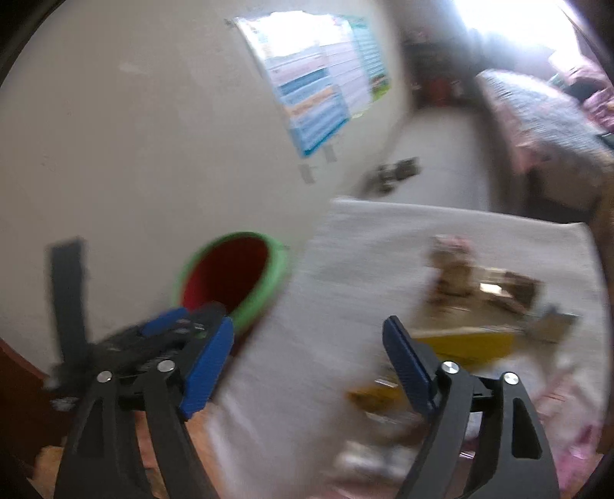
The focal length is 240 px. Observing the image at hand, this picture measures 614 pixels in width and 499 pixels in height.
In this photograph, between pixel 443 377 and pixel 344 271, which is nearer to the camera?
pixel 443 377

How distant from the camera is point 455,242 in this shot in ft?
0.77

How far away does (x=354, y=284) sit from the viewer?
0.33 meters

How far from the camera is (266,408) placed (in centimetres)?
25.1

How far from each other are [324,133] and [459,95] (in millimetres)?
1998

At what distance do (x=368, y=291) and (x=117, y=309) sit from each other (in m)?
0.53

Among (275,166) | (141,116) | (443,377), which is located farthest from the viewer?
(275,166)

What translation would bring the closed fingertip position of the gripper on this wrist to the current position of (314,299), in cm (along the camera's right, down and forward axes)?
(0.9, 2.3, 20.7)

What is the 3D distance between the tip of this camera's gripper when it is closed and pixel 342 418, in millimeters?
170

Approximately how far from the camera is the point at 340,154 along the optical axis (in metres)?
0.96

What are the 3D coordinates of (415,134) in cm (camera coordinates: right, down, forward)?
(80.6, -92.8, 145.9)

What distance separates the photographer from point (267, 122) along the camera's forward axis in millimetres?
627

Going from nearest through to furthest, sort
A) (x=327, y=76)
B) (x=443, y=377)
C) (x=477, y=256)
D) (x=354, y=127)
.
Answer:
(x=443, y=377) → (x=477, y=256) → (x=327, y=76) → (x=354, y=127)

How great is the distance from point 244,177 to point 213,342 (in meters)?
0.61

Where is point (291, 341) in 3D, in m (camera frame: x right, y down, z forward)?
(-0.022, 0.111, 0.306)

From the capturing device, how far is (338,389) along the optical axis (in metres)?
0.24

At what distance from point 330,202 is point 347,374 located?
0.82 metres

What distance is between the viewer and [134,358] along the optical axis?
0.327ft

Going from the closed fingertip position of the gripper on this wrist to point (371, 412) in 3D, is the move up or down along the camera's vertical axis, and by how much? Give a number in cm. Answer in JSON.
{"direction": "down", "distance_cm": 13.1}

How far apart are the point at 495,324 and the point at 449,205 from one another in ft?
2.94

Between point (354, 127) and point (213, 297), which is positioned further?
point (354, 127)

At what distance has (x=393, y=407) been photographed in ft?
0.67

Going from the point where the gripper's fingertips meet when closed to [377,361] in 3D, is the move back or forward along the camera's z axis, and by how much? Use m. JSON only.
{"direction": "forward", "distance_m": 0.119}

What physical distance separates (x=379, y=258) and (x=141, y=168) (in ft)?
1.67

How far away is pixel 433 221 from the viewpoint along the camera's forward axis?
34.4cm

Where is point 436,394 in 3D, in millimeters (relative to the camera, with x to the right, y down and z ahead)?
(45, 47, 63)
